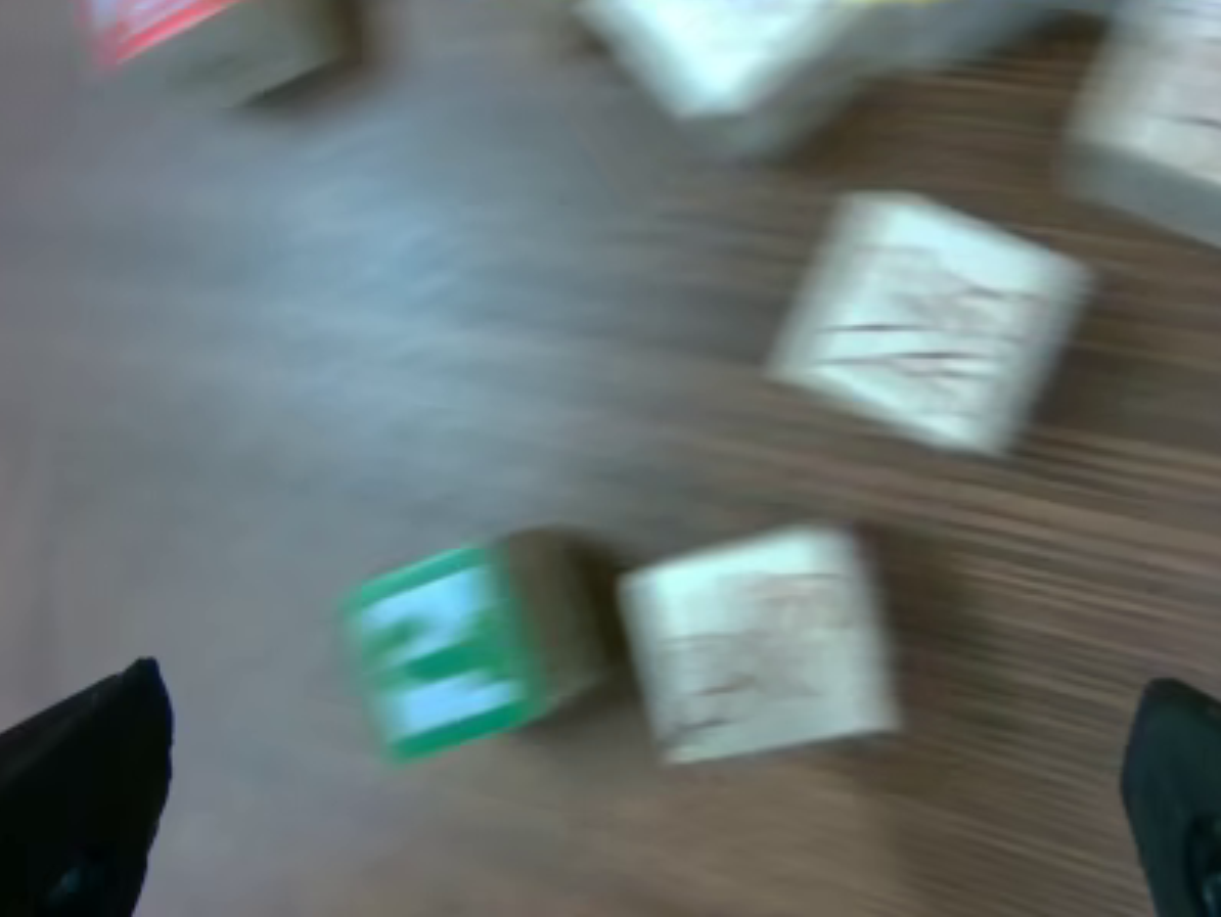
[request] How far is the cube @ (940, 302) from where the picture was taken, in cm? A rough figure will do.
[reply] About 14 centimeters.
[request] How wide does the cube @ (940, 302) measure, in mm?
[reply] Looks like 43 millimeters.
